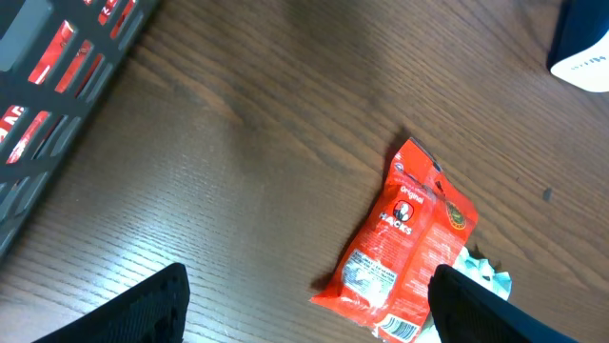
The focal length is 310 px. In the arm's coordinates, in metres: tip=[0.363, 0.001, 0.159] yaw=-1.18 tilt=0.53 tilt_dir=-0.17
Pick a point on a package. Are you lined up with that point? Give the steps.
Package: pixel (64, 33)
Where the gripper would land: (245, 209)
Error right in the picture ≈ -0.081 m
Error up in the picture ≈ 0.085 m
Picture right, in the arm's axes = (cos(yaw), sin(yaw)) = (cos(-1.18), sin(-1.18)) = (0.381, -0.925)
Picture up, in the arm's axes = (-sin(yaw), cos(yaw)) = (0.925, 0.381)
Move = error right × picture right + error up × picture up = -0.081 × (0.381, -0.925) + 0.085 × (0.925, 0.381) = (0.048, 0.107) m
Goal = tip + move = (0.363, 0.001) + (0.048, 0.107) = (0.411, 0.108) m
Distance to move = √(0.048² + 0.107²) = 0.117 m
Lined up (within 0.02 m)? 0.117 ≥ 0.02, so no
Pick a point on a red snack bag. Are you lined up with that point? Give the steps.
Red snack bag: pixel (413, 234)
Where the gripper would land: (245, 209)
Error right in the picture ≈ 0.137 m
Error up in the picture ≈ -0.021 m
Picture right, in the arm's axes = (cos(yaw), sin(yaw)) = (cos(-1.18), sin(-1.18)) = (0.381, -0.925)
Picture up, in the arm's axes = (-sin(yaw), cos(yaw)) = (0.925, 0.381)
Move = error right × picture right + error up × picture up = 0.137 × (0.381, -0.925) + (-0.021) × (0.925, 0.381) = (0.033, -0.135) m
Goal = tip + move = (0.363, 0.001) + (0.033, -0.135) = (0.396, -0.134) m
Distance to move = √(0.033² + (-0.135)²) = 0.139 m
Lined up (within 0.02 m)? 0.139 ≥ 0.02, so no
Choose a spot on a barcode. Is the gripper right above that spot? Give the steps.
Barcode: pixel (396, 327)
Where the gripper would land: (245, 209)
Error right in the picture ≈ 0.127 m
Error up in the picture ≈ -0.103 m
Picture right, in the arm's axes = (cos(yaw), sin(yaw)) = (cos(-1.18), sin(-1.18)) = (0.381, -0.925)
Picture up, in the arm's axes = (-sin(yaw), cos(yaw)) = (0.925, 0.381)
Move = error right × picture right + error up × picture up = 0.127 × (0.381, -0.925) + (-0.103) × (0.925, 0.381) = (-0.047, -0.157) m
Goal = tip + move = (0.363, 0.001) + (-0.047, -0.157) = (0.316, -0.156) m
Distance to move = √((-0.047)² + (-0.157)²) = 0.164 m
Lined up (within 0.02 m)? 0.164 ≥ 0.02, so no
